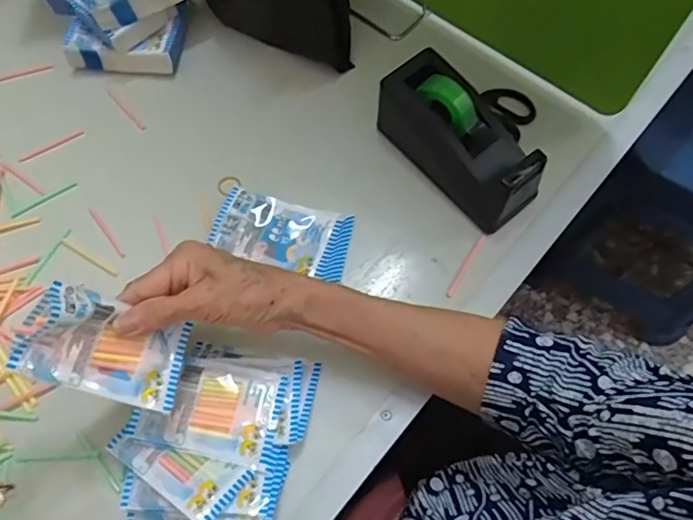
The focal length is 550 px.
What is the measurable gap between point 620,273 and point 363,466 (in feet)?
3.03

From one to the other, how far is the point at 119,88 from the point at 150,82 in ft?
0.10

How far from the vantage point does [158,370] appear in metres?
0.38

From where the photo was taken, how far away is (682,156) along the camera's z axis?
2.388ft

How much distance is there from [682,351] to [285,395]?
96.4 cm

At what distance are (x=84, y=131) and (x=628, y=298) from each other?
1.04 m

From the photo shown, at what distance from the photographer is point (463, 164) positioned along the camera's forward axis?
0.45 m

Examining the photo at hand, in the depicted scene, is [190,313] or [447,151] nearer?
[190,313]

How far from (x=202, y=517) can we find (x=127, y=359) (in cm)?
11.5

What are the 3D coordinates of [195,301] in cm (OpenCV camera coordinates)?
(-9.8, 2.7, 35.6)

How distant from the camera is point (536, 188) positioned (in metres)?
0.47

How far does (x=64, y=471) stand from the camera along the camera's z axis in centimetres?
41.0

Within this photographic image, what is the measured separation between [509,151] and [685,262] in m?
0.95

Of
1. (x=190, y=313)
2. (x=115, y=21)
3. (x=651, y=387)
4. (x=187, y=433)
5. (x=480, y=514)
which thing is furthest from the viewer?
(x=115, y=21)

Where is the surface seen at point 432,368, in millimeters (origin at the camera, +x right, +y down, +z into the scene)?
(60, 75, 381)

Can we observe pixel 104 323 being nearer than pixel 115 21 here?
Yes

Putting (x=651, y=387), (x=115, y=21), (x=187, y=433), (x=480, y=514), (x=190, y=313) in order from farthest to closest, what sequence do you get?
(x=115, y=21)
(x=480, y=514)
(x=187, y=433)
(x=190, y=313)
(x=651, y=387)

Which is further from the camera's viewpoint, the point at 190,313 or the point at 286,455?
the point at 286,455

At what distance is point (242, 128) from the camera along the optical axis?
555 millimetres

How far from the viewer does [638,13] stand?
1.612ft

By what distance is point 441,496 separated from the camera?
1.569ft

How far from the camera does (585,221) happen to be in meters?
0.98

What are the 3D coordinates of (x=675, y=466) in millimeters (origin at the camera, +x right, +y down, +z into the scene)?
(172, 108, 287)
